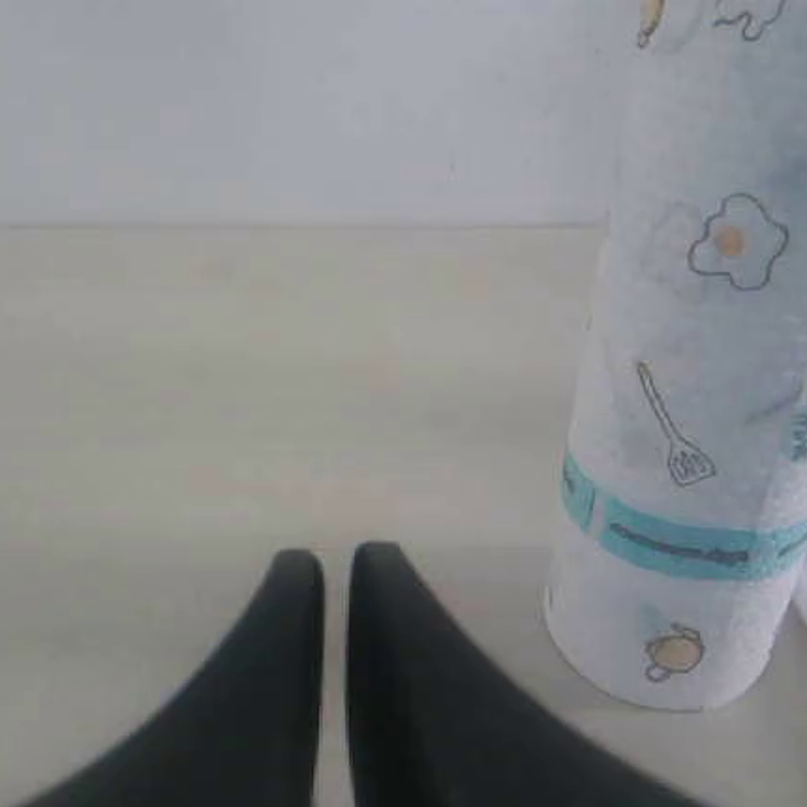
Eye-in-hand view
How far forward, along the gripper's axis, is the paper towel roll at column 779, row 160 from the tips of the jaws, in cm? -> 12.8 centimeters
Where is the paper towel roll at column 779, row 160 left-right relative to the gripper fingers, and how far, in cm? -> right: 10.4 centimeters
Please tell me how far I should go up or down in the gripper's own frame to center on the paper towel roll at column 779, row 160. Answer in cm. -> up: 4.9 centimeters
